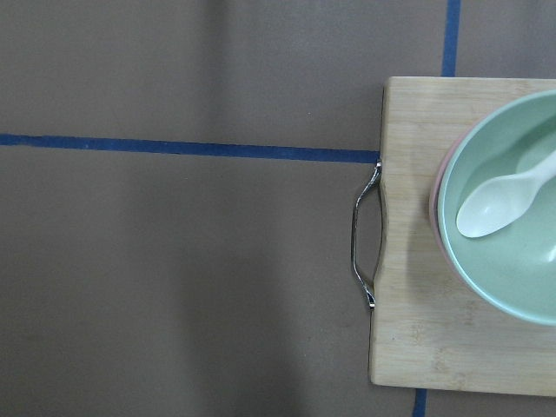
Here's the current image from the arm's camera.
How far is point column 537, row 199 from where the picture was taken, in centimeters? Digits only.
28.1

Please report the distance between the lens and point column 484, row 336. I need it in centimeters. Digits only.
30.9

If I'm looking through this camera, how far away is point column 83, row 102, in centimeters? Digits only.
33.3

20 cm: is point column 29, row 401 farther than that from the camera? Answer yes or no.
Yes.

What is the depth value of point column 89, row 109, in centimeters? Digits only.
33.3

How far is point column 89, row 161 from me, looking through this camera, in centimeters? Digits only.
33.5

